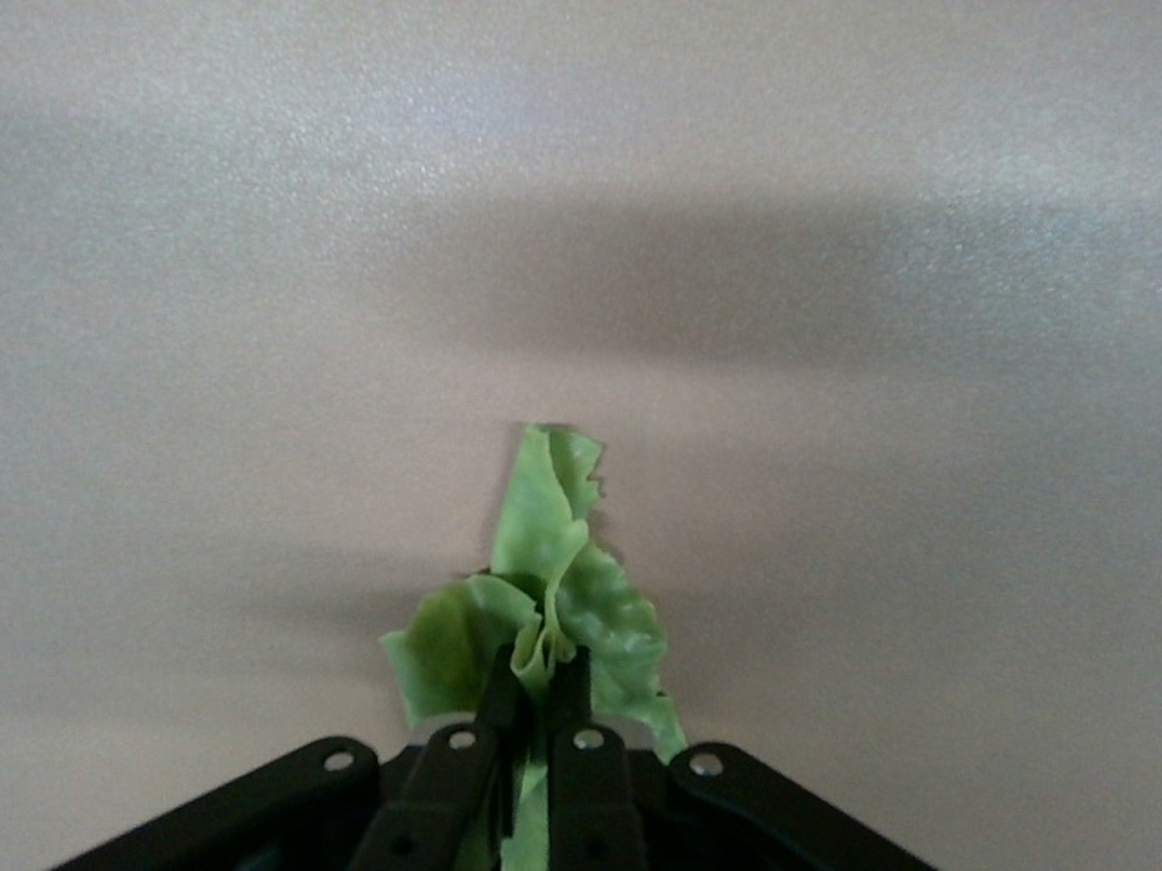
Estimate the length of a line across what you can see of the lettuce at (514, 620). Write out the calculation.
Real size ≈ 5.6 cm
Edge pixels: (390, 662), (629, 582)
Size in pixels = sqrt((629 - 390)^2 + (662 - 582)^2) = 252 px
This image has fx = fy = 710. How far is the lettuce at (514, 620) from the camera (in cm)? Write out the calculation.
Distance from the camera = focal length * real size / size in pixels = 710 * 5.6 / 252 = 15.8 cm
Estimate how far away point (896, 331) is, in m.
0.142
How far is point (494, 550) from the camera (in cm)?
15.5
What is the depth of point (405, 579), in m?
0.158
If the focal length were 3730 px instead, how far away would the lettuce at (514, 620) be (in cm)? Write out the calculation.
Distance from the camera = focal length * real size / size in pixels = 3730 * 5.6 / 252 = 82.9 cm
